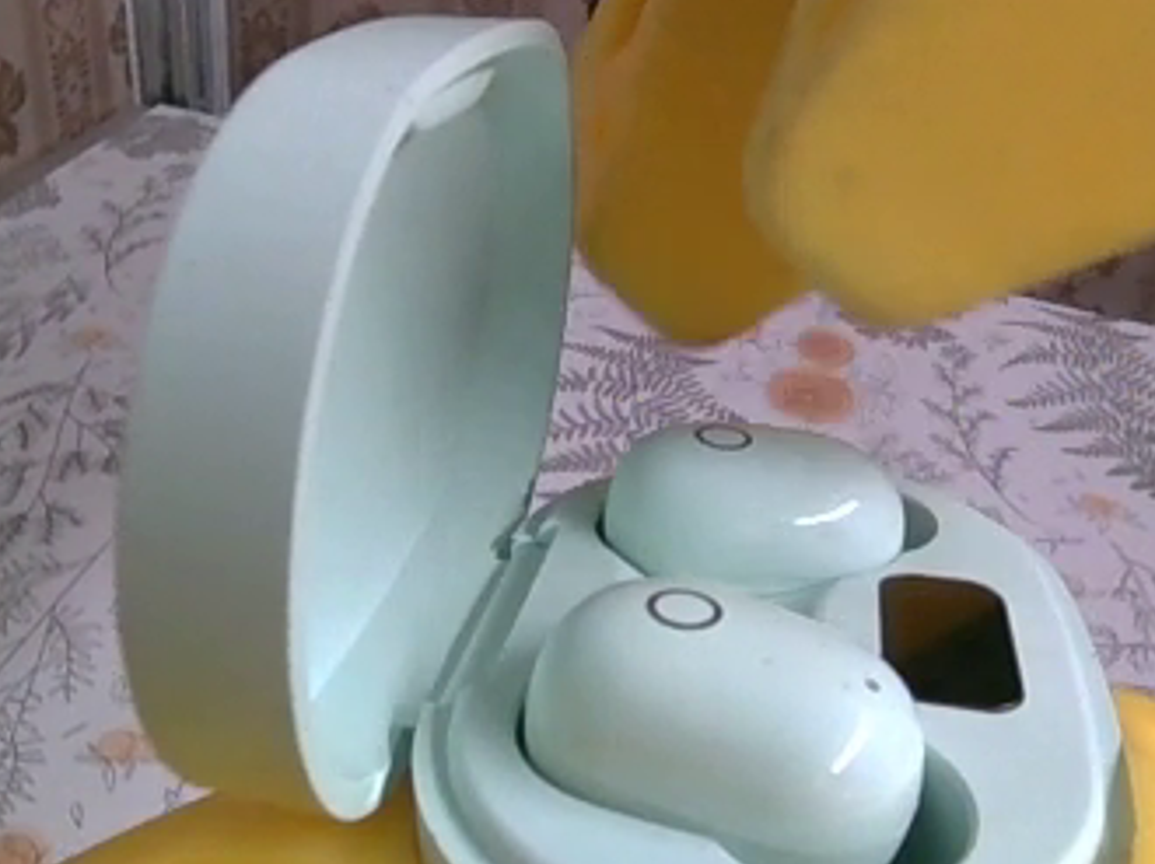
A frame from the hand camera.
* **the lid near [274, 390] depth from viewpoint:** 5.6 cm
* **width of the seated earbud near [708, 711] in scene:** 1.2 cm
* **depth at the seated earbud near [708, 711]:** 6.6 cm
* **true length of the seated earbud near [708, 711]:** 2.0 cm
